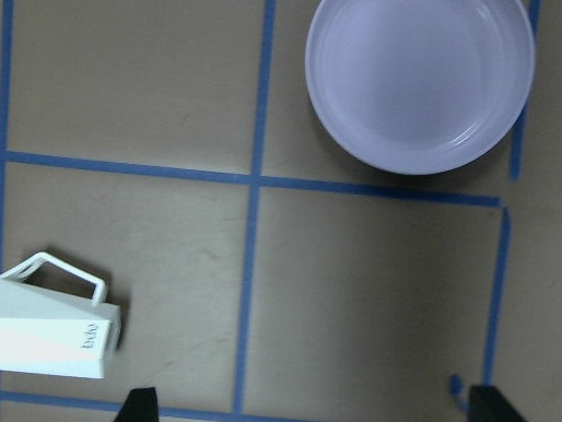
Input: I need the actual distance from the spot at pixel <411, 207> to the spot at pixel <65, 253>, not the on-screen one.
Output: 33.5 cm.
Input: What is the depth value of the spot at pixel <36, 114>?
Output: 47.1 cm.
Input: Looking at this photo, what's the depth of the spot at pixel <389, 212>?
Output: 48.2 cm.
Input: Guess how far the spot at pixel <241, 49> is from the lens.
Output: 46.5 cm.
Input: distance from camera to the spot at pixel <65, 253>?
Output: 48.5 cm.
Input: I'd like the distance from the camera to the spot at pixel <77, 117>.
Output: 47.1 cm.
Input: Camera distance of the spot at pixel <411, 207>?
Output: 48.1 cm.
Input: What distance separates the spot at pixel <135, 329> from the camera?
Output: 49.4 cm.
